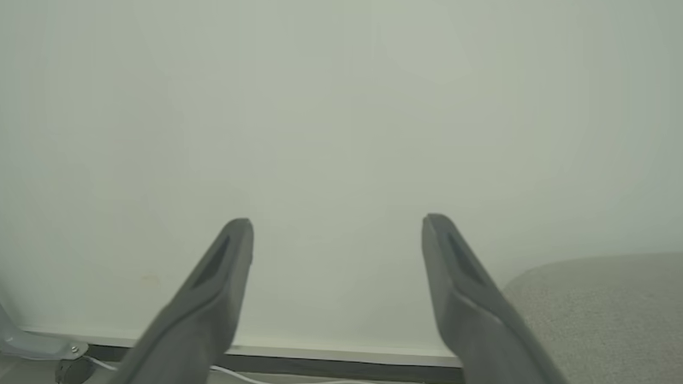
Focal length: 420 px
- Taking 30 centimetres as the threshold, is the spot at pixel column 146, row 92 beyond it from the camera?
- yes
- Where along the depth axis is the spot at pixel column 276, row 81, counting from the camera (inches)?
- 21.1 inches
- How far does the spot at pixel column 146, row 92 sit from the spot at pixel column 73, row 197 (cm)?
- 26.0 centimetres
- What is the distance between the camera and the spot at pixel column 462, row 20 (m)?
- 0.461 metres
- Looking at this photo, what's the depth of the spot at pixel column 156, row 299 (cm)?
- 78.0 centimetres
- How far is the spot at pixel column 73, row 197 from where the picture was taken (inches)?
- 27.4 inches
